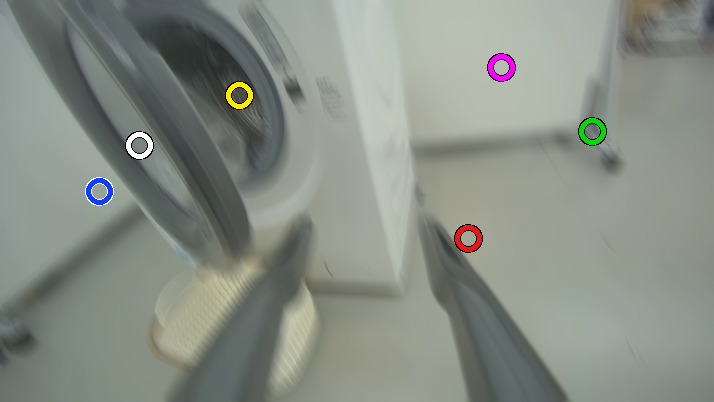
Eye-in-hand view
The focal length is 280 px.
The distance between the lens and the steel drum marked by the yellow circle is 659 millimetres.
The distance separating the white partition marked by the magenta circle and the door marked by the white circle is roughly 990 millimetres.
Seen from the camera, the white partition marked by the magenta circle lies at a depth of 841 millimetres.
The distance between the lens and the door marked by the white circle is 521 millimetres.
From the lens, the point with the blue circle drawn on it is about 1084 millimetres away.
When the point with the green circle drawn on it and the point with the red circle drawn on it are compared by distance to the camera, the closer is the point with the red circle drawn on it.
